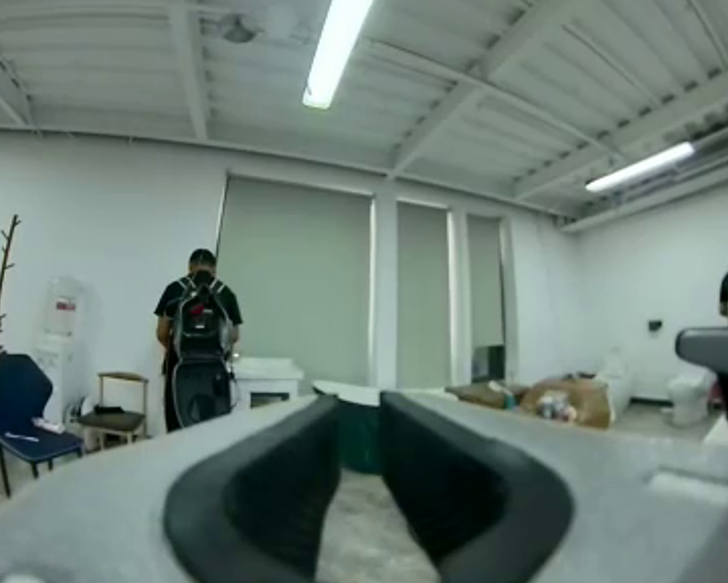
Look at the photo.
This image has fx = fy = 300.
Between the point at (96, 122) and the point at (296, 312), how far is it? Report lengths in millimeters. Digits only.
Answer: 2636
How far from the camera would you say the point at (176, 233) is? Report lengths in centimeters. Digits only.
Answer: 241.7
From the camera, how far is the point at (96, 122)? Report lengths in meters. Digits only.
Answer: 1.936
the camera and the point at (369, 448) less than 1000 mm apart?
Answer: No.
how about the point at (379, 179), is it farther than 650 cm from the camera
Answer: No.
